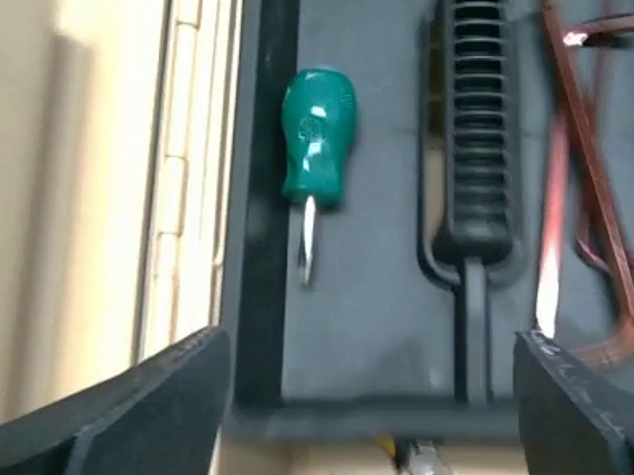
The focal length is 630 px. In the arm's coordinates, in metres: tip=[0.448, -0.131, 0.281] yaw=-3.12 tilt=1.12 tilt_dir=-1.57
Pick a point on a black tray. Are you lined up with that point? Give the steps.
Black tray: at (344, 358)
Where the gripper would land if lowered straight down: (370, 382)
Gap right in the picture ≈ -0.012 m
Gap up in the picture ≈ 0.010 m
Picture right, in the arm's axes = (cos(yaw), sin(yaw)) = (cos(-3.12), sin(-3.12)) = (-1.000, -0.022)
Picture up, in the arm's axes = (-sin(yaw), cos(yaw)) = (0.022, -1.000)
Move = gap right × picture right + gap up × picture up = -0.012 × (-1.000, -0.022) + 0.010 × (0.022, -1.000) = (0.012, -0.010) m
Target = tip + move = (0.448, -0.131) + (0.012, -0.010) = (0.460, -0.141) m
Distance to move = √(0.012² + (-0.010)²) = 0.016 m
Lined up (within 0.02 m)? 0.016 < 0.02, so yes
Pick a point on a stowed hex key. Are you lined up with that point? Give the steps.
Stowed hex key: at (621, 345)
Where the gripper would land if lowered straight down: (370, 382)
Gap right in the picture ≈ 0.108 m
Gap up in the picture ≈ 0.015 m
Picture right, in the arm's axes = (cos(yaw), sin(yaw)) = (cos(-3.12), sin(-3.12)) = (-1.000, -0.022)
Picture up, in the arm's axes = (-sin(yaw), cos(yaw)) = (0.022, -1.000)
Move = gap right × picture right + gap up × picture up = 0.108 × (-1.000, -0.022) + 0.015 × (0.022, -1.000) = (-0.108, -0.017) m
Target = tip + move = (0.448, -0.131) + (-0.108, -0.017) = (0.340, -0.148) m
Distance to move = √((-0.108)² + (-0.017)²) = 0.109 m
Lined up (within 0.02 m)? 0.109 ≥ 0.02, so no
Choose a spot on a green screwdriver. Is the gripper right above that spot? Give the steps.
Green screwdriver: at (318, 106)
Where the gripper would land if lowered straight down: (370, 382)
Gap right in the picture ≈ -0.023 m
Gap up in the picture ≈ 0.118 m
Picture right, in the arm's axes = (cos(yaw), sin(yaw)) = (cos(-3.12), sin(-3.12)) = (-1.000, -0.022)
Picture up, in the arm's axes = (-sin(yaw), cos(yaw)) = (0.022, -1.000)
Move = gap right × picture right + gap up × picture up = -0.023 × (-1.000, -0.022) + 0.118 × (0.022, -1.000) = (0.026, -0.117) m
Target = tip + move = (0.448, -0.131) + (0.026, -0.117) = (0.474, -0.248) m
Distance to move = √(0.026² + (-0.117)²) = 0.120 m
Lined up (within 0.02 m)? 0.120 ≥ 0.02, so no
